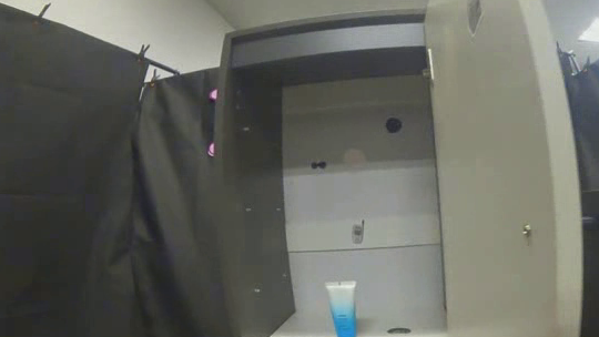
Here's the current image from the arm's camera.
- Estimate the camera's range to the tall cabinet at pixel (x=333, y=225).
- The camera sees the tall cabinet at pixel (x=333, y=225) at a depth of 79.8 centimetres.
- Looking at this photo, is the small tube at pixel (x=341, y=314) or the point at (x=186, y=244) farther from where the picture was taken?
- Out of the small tube at pixel (x=341, y=314) and the point at (x=186, y=244), the one further from the camera is the point at (x=186, y=244).
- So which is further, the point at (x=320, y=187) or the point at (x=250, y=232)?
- Of the point at (x=320, y=187) and the point at (x=250, y=232), the one with the larger depth is the point at (x=320, y=187).
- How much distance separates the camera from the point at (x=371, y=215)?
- Relative to the camera, the point at (x=371, y=215) sits at a depth of 78.1 centimetres.
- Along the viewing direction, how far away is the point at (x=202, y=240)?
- From the lens, the point at (x=202, y=240) is about 115.1 centimetres away.
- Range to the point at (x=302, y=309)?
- By my estimate, the point at (x=302, y=309) is 78.1 centimetres from the camera.
